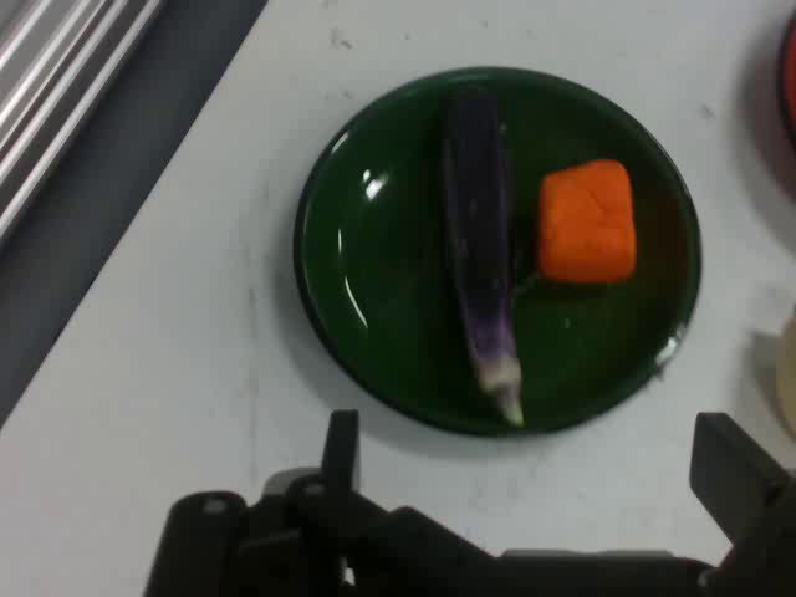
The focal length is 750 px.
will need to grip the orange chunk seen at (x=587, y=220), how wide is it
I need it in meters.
0.049
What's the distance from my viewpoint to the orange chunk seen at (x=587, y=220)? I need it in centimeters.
39.2
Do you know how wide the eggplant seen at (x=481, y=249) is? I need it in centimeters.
3.2
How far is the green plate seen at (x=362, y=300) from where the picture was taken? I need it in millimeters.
427
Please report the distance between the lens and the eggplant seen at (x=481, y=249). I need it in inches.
15.6
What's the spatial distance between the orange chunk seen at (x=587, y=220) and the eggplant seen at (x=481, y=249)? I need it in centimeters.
5.6
